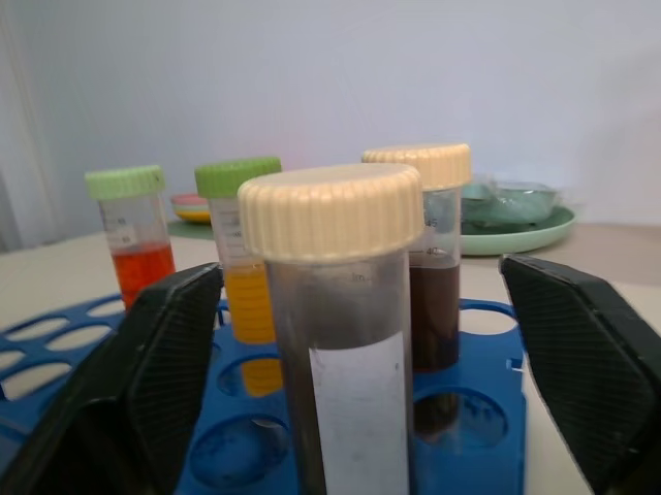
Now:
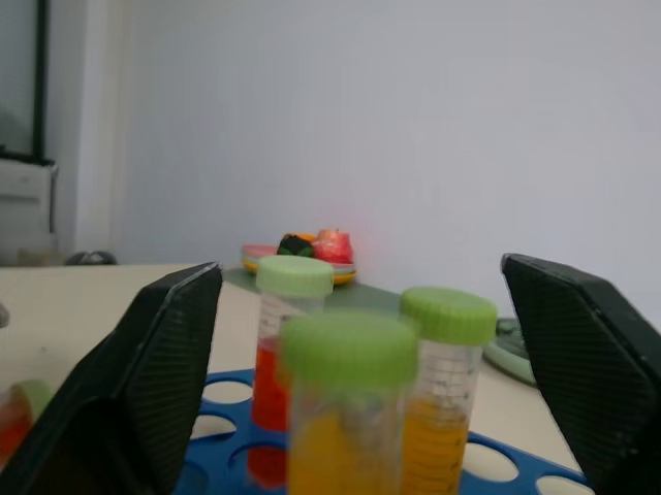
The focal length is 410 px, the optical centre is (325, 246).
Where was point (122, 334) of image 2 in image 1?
on the gripper
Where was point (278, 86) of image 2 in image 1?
[169, 25]
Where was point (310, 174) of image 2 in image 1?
[225, 111]
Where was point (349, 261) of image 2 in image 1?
hidden
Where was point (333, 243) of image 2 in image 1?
hidden
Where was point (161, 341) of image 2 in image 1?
on the gripper
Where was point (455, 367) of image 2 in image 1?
moved
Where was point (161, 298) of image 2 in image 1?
on the gripper
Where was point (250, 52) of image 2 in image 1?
out of view
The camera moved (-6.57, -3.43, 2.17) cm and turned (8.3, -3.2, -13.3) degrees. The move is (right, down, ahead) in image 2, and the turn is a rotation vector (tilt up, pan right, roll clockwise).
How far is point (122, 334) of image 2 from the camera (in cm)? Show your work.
In image 1: it moves with the camera, so can't triangulate
Estimated depth ≈ 6.3 cm
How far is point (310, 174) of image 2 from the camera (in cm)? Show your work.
In image 1: (225, 111)
Lens distortion: small
Without the rotation = (225, 111) rotated by (-8.3, 3.2, 13.3) degrees = (277, 159)
Parallax in x = 277 - 310 = -33 px
Pixels from centre = 277 - 325 = -48 px
Depth = (focal length × move right - pixels from centre × move ahead) / parallax = (410 × (-6.57) - (-48) × 2.17) / (-33) = (-2693.7 - (-104.16)) / (-33) = -2589.54 / (-33) = 78.5 cm
